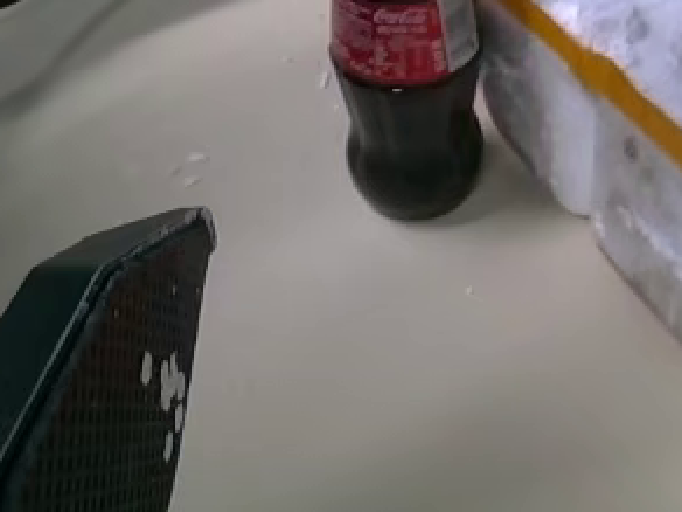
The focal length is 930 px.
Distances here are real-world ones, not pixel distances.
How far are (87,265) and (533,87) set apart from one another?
274 mm

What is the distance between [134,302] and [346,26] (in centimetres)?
24.2

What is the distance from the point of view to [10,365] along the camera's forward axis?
6.9 cm

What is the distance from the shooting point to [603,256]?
351mm

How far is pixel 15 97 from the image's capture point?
453 mm

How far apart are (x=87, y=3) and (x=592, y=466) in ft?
1.160

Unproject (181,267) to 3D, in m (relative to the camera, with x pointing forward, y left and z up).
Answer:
(0.092, 0.016, -0.001)

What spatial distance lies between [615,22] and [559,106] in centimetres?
4.0

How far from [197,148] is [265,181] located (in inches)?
1.56

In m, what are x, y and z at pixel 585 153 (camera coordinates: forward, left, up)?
(0.318, -0.086, 0.036)

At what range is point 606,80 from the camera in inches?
11.08

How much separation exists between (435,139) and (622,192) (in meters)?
0.072

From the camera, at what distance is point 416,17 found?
0.296m

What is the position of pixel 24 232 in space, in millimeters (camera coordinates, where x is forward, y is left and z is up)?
(397, 133, 10)

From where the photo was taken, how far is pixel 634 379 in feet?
1.050

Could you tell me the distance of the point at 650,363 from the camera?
0.323 metres

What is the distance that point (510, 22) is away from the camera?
32.2 cm

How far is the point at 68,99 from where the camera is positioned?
447mm
